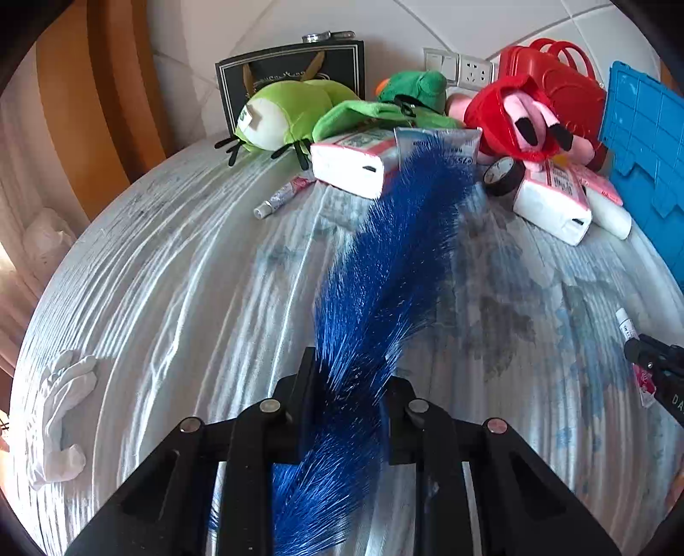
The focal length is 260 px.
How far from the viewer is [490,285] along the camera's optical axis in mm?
172

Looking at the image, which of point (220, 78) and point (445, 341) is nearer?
point (445, 341)

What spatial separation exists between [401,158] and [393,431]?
0.226 metres

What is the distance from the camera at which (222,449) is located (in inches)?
2.48

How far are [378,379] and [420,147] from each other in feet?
0.681

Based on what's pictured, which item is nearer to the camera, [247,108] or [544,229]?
[544,229]

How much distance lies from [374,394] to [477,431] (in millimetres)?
47

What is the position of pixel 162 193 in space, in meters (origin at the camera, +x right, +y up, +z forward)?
(-0.271, 0.146, 0.311)

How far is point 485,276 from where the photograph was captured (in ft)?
0.584

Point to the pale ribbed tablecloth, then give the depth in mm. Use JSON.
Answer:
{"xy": [171, 278], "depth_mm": 192}

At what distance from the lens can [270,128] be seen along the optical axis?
0.839ft

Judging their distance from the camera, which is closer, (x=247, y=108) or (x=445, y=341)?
(x=445, y=341)

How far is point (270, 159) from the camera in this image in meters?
0.334

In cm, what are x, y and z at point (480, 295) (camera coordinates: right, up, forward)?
(9.8, -0.4, 16.7)

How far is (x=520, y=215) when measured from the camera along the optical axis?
0.226m

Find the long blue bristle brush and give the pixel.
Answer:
(385, 274)

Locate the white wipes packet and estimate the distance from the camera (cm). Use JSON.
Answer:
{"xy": [410, 141], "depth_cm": 21.1}

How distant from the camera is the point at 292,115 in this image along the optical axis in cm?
24.8

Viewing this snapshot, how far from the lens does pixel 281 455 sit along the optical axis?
0.064m

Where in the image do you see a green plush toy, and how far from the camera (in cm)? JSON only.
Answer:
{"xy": [287, 116], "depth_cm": 24.7}

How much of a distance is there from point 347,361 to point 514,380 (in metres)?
0.107
